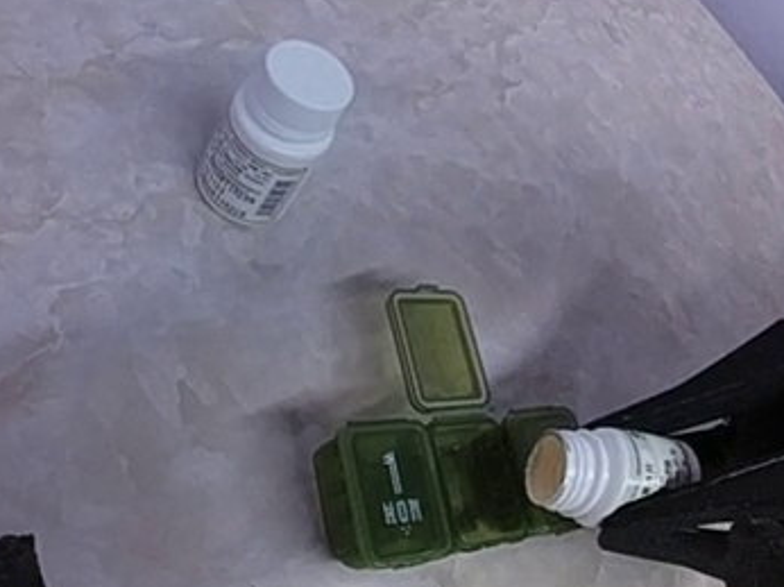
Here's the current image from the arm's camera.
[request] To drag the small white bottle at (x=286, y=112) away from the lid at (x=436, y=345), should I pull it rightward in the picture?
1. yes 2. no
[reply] 2.
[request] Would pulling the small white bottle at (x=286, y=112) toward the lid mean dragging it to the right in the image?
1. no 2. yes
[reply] 2.
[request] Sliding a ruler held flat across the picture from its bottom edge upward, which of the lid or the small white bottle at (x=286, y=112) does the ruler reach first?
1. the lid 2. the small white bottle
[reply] 1.
